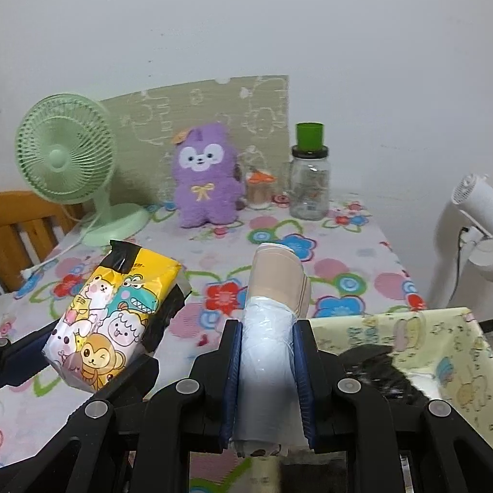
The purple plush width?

12 cm

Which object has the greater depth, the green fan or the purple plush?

The purple plush

